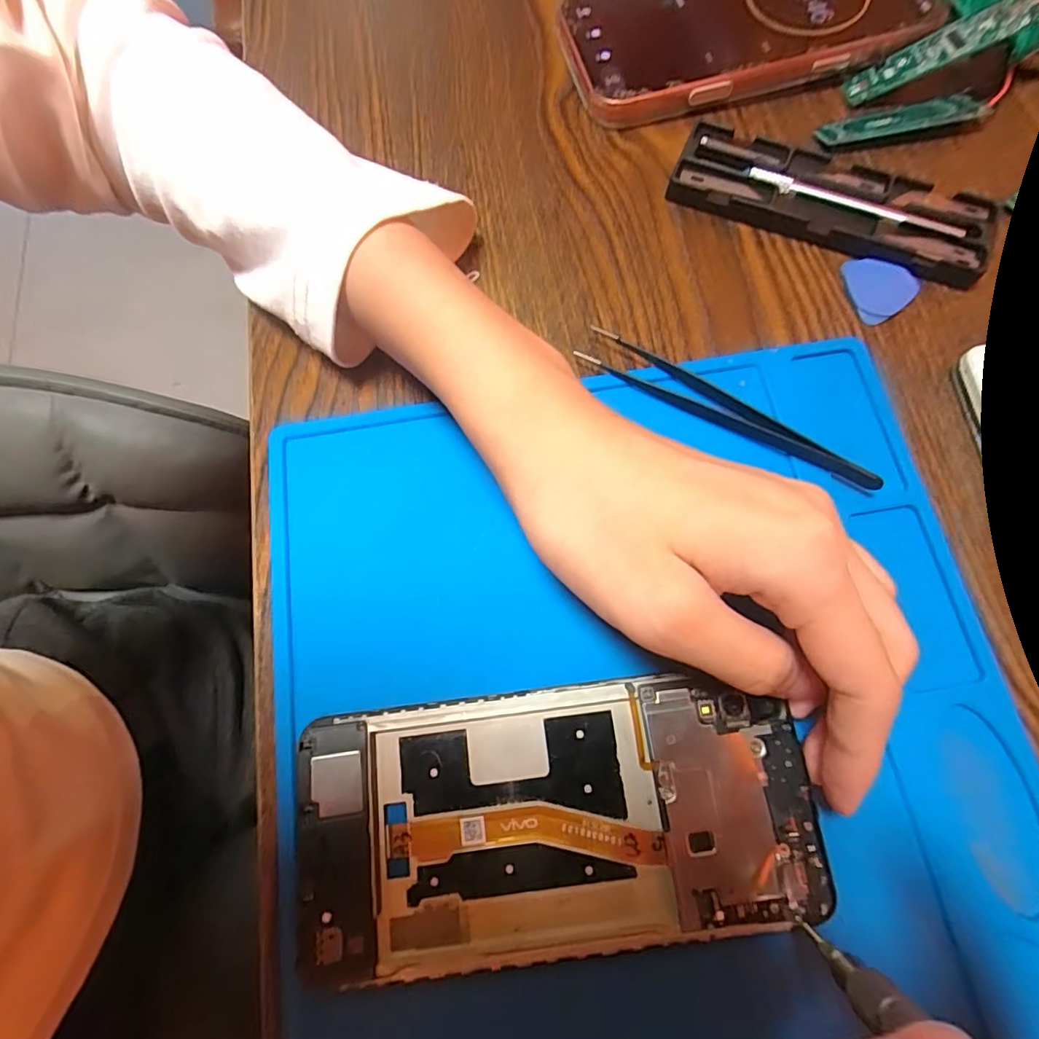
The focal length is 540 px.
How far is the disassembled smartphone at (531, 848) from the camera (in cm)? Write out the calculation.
Opposite edges: (295, 859), (813, 791)
Real size across the view ≈ 15.3 cm
Apparent size = √((813 - 295)² + (859 - 791)²) = 522 px
Distance = focal length · real size / apparent size = 540 · 15.3 / 522 = 15.8 cm
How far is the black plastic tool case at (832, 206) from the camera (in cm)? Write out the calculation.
Opposite edges: (676, 164), (991, 248)
Real size across the view ≈ 13.6 cm
Apparent size = √((991 - 676)² + (248 - 164)²) = 326 px
Distance = focal length · real size / apparent size = 540 · 13.6 / 326 = 22.5 cm
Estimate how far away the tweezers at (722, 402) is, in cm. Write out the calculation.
Opposite edges: (592, 330), (878, 490)
Real size across the view ≈ 12.0 cm
Apparent size = √((878 - 592)² + (490 - 330)²) = 328 px
Distance = focal length · real size / apparent size = 540 · 12.0 / 328 = 19.8 cm
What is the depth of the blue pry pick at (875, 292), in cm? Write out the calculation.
Opposite edges: (843, 285), (921, 285)
Real size across the view ≈ 3.1 cm
Apparent size = 921 - 843 = 78 px
Distance = focal length · real size / apparent size = 540 · 3.1 / 78 = 21.5 cm
